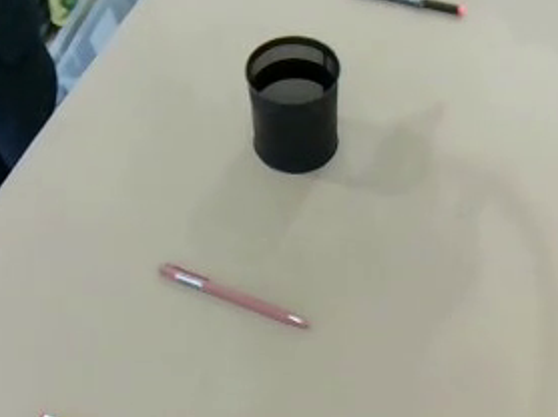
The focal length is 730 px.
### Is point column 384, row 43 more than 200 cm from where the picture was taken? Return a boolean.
false

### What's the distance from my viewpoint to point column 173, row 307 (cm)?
It's 62.4 cm away.

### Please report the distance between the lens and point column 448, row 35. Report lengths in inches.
Approximately 31.1 in.

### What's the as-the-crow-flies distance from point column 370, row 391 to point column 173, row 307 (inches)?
It's about 7.2 in.

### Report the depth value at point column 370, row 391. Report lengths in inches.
Somewhere near 22.7 in.

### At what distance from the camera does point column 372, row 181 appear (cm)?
Estimated at 68.7 cm.

